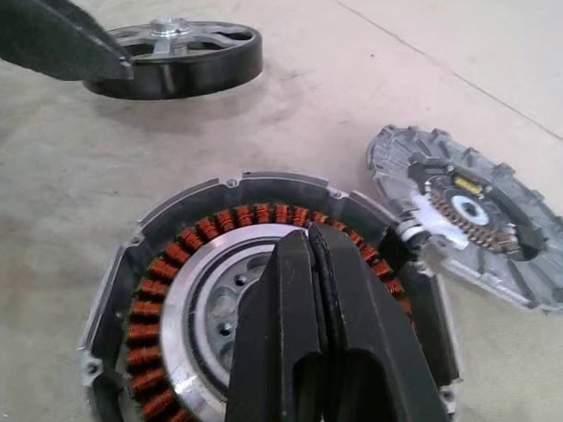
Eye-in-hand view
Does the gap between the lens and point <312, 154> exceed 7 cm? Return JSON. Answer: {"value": true}
